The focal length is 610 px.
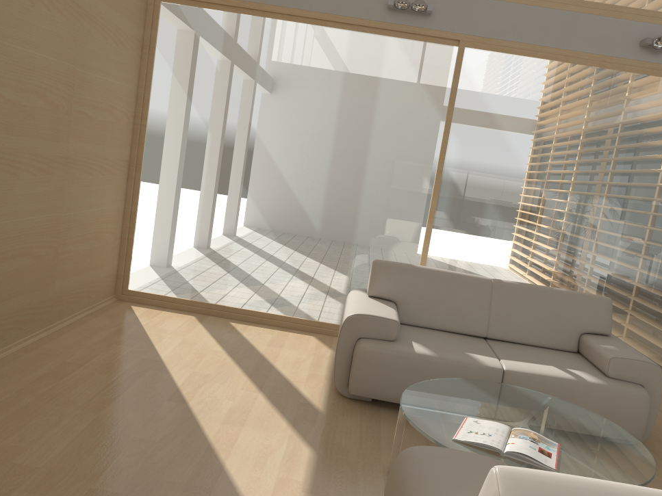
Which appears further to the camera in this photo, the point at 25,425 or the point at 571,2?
the point at 571,2

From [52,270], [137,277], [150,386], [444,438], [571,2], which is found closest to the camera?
[444,438]

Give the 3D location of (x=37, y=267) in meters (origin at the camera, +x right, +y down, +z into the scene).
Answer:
(-1.94, 0.13, 4.03)

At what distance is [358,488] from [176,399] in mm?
1252

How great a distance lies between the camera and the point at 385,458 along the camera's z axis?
3.19m

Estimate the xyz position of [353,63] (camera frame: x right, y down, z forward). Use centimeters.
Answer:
(19, -155, 509)

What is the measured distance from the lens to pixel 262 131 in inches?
205

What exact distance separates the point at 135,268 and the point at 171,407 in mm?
2302

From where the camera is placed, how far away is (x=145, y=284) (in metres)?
5.44

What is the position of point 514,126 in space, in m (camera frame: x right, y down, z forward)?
(1.53, -1.01, 5.05)

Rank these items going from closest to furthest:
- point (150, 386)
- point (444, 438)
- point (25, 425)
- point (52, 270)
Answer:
1. point (444, 438)
2. point (25, 425)
3. point (150, 386)
4. point (52, 270)

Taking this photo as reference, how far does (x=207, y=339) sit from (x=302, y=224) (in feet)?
4.26

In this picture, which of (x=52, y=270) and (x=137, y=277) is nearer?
(x=52, y=270)

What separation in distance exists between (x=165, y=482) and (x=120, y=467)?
23 centimetres

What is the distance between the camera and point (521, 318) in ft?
14.2

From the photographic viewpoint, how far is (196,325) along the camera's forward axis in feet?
16.5

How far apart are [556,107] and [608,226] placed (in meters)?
1.10

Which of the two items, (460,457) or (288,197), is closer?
(460,457)

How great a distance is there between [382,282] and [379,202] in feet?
3.42

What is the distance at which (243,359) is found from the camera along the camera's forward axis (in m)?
4.38

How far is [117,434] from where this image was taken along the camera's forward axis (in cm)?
301

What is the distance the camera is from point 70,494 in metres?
2.45

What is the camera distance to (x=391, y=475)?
2.04 meters
